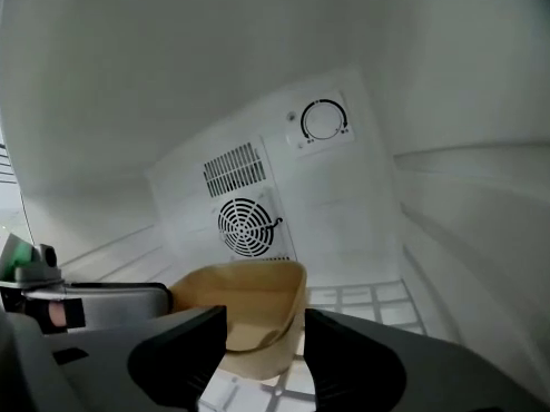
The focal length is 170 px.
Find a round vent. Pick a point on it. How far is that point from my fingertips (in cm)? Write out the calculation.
Where the fingertips would meet: at (253, 307), depth ≈ 10.7 cm
Round vent: at (246, 225), depth ≈ 20.2 cm
Forward = object depth − fingertip depth = 20.2 − 10.7 = 9.5 cm
Right of the fingertips ≈ -1.4 cm
Down from the fingertips ≈ -5.6 cm
Total distance = √(forward² + right² + down²) = √(9.5² + (-1.4)² + (-5.6)²) = 11.1 cm
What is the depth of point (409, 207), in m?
0.11
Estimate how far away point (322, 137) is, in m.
0.15
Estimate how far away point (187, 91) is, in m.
0.11
